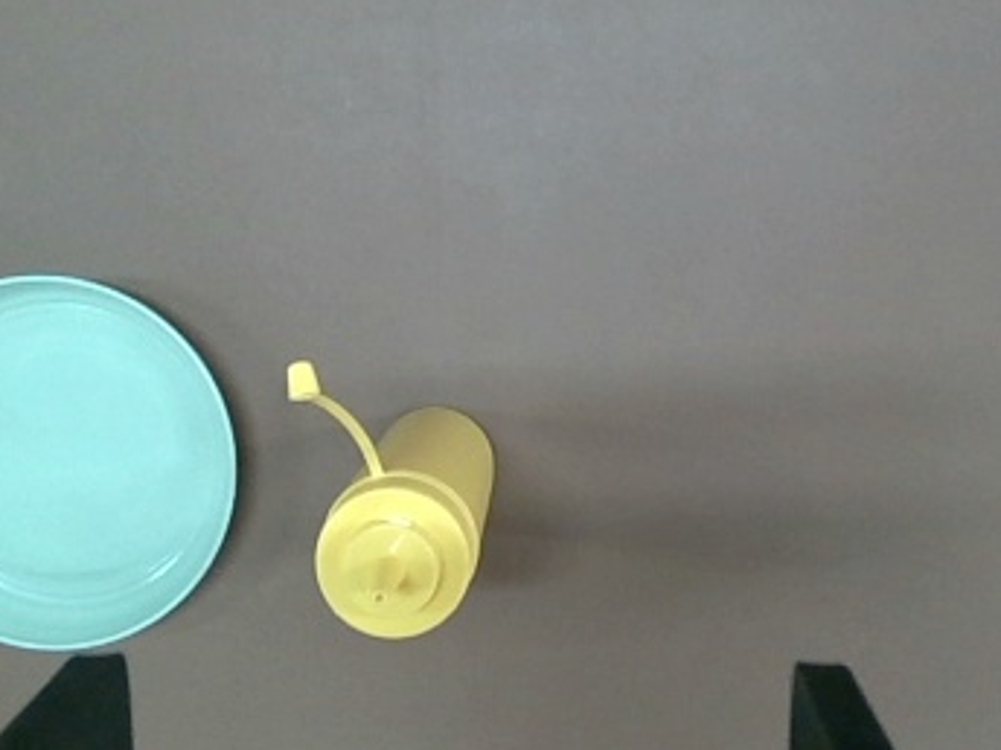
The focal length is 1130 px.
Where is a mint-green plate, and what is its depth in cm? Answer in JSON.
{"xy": [45, 434], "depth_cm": 59.8}
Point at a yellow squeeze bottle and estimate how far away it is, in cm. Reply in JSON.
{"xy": [400, 539], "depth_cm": 43.2}
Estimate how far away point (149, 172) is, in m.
0.595
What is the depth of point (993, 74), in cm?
58.2
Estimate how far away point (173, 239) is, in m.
0.597
